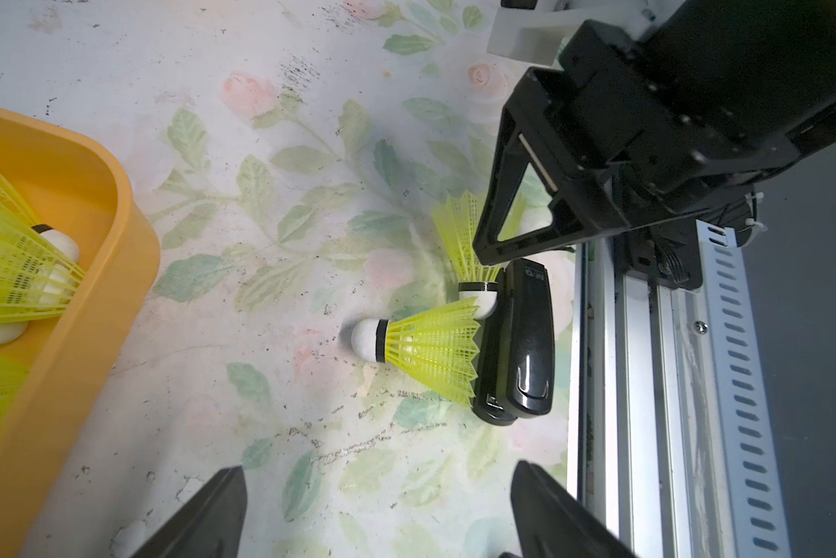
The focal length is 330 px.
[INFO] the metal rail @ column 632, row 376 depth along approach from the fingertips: 129 mm
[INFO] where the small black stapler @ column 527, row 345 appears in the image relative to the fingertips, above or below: Above
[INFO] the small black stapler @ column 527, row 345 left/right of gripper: Right
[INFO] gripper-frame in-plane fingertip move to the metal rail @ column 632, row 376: Right 191 mm, down 82 mm
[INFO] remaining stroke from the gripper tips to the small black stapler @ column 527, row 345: 100 mm
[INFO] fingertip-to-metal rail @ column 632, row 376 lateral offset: Right 191 mm
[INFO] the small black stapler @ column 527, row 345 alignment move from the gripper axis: Right 90 mm, down 34 mm
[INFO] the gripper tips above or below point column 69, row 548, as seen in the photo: Above
